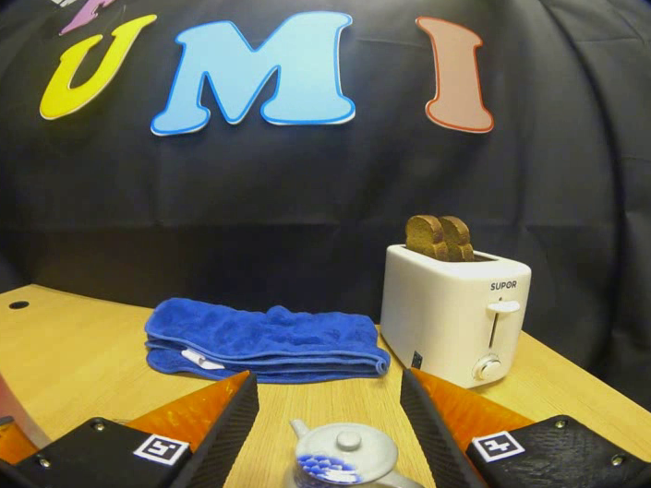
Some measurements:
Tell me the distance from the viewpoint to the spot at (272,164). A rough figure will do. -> It's roughly 44 cm from the lens.
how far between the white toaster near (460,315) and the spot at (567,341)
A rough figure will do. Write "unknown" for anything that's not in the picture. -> Somewhere around 42 cm.
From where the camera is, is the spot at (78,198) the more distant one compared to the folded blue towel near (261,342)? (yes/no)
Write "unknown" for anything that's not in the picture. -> yes
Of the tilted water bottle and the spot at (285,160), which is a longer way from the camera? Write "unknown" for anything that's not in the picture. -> unknown
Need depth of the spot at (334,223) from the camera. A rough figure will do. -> Roughly 47 cm.
